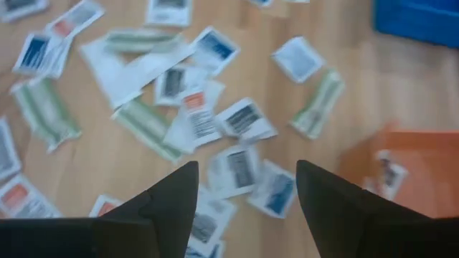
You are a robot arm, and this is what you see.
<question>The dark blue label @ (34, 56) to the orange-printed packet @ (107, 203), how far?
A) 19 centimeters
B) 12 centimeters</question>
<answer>A)</answer>
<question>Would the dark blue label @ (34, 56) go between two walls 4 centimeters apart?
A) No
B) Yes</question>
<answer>B)</answer>
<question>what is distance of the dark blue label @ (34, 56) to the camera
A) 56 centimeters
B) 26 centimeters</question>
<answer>B)</answer>
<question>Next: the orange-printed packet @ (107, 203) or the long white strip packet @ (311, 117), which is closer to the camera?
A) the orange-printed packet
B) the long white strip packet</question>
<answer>A)</answer>
